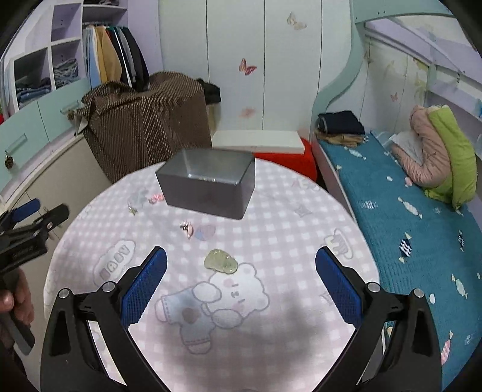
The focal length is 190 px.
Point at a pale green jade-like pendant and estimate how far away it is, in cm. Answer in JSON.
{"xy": [220, 261], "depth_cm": 22.3}
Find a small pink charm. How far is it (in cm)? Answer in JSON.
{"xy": [188, 229], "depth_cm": 26.8}
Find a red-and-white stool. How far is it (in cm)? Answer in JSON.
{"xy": [271, 148], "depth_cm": 114.9}
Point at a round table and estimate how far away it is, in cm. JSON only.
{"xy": [286, 240], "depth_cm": 25.1}
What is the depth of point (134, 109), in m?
0.589
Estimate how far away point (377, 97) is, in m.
1.016
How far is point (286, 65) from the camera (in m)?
1.031
